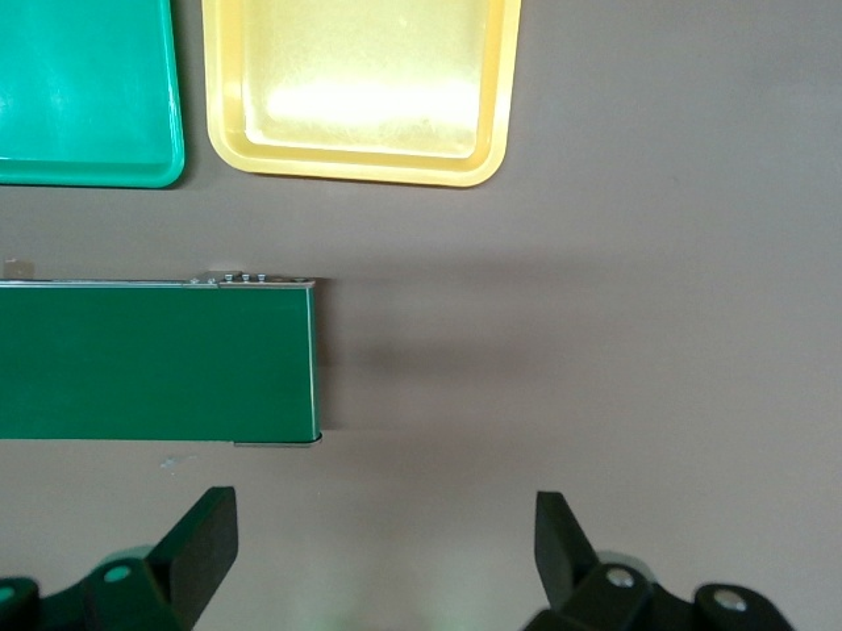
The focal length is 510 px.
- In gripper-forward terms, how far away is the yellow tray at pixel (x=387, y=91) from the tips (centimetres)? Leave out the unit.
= 32.9
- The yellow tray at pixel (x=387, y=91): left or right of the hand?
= left
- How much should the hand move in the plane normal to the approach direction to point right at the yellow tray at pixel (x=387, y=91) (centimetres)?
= left: 2.0, then up: 23.0
